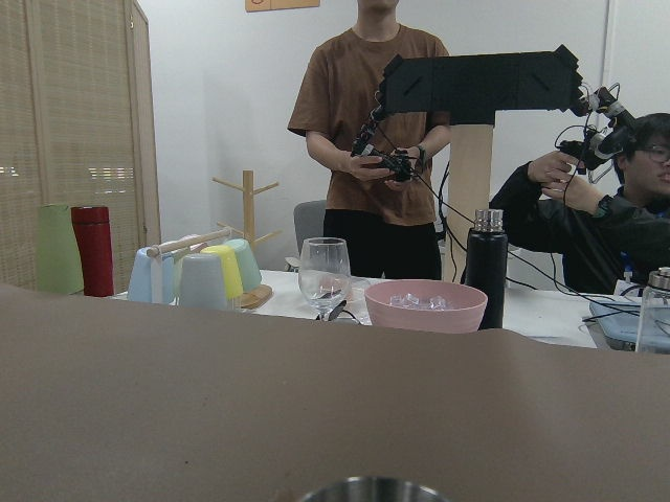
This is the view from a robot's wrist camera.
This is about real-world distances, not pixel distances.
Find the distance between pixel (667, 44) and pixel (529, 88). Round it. 1.6m
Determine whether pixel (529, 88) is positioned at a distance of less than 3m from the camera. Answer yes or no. yes
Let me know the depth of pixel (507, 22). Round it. 2.3m
